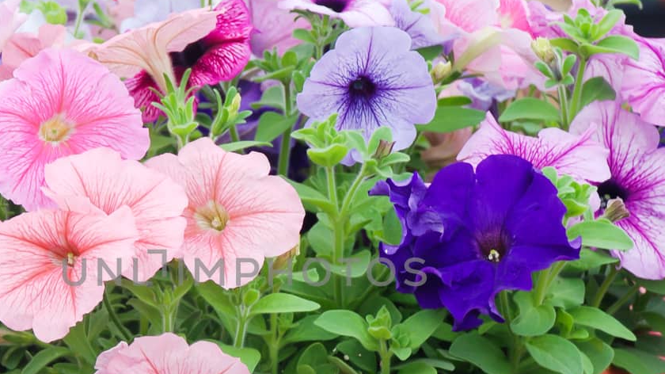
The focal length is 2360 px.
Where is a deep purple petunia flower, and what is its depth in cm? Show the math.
Position in the image: (475, 235)
Endpoints: (394, 268), (561, 202)
Apparent span = √((561 - 394)² + (268 - 202)²) = 180 px
Actual span ≈ 6.6 cm
Depth = focal length · actual span / apparent span = 2360 · 6.6 / 180 = 86.5 cm
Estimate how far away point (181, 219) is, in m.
0.83
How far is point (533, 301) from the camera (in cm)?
88.9
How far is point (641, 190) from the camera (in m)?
0.93
